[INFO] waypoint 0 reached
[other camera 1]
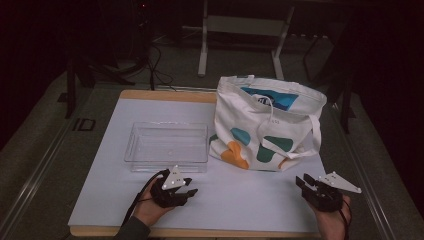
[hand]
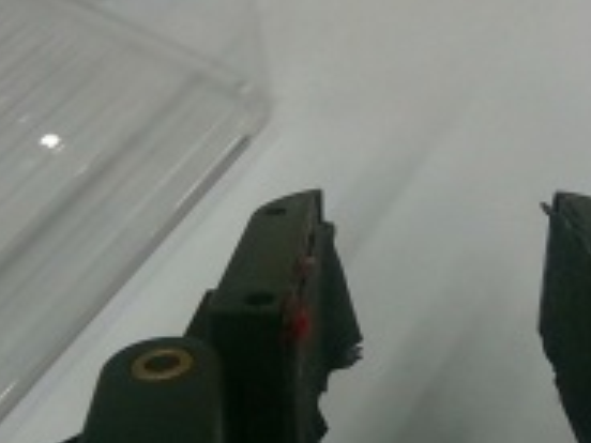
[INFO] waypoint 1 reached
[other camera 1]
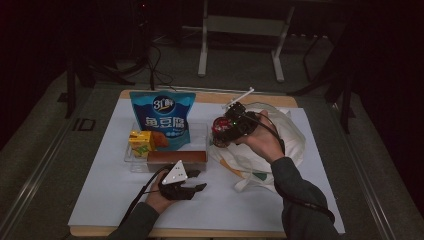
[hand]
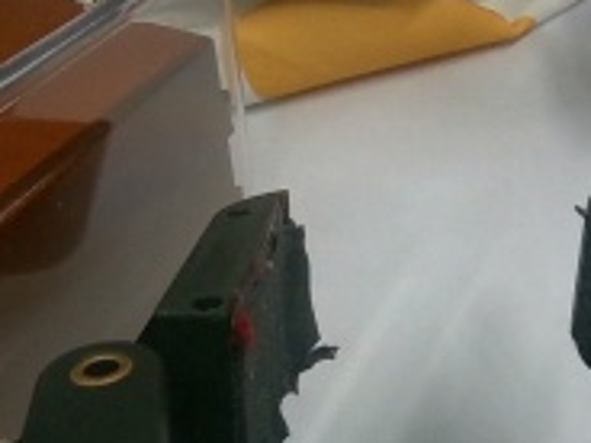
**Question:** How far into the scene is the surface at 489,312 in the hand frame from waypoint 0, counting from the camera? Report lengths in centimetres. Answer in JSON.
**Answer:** {"result_cm": 14.7}

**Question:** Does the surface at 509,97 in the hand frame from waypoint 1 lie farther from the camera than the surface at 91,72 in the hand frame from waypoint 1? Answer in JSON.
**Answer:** {"result": true}

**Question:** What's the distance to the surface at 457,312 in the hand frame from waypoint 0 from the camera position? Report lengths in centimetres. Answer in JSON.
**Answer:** {"result_cm": 14.8}

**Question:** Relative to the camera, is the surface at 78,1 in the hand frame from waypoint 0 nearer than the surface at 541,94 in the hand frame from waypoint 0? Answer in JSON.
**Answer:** {"result": false}

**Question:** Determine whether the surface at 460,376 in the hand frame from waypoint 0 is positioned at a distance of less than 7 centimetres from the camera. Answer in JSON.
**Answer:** {"result": false}

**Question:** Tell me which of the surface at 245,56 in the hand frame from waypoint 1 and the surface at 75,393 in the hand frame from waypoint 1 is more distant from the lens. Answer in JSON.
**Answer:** {"result": "surface at 245,56 in the hand frame from waypoint 1"}

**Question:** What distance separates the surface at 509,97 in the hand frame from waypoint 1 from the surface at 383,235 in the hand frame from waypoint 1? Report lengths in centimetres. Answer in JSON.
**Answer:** {"result_cm": 6.7}

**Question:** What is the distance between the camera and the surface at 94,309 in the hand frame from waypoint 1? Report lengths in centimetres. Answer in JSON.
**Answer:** {"result_cm": 10.8}

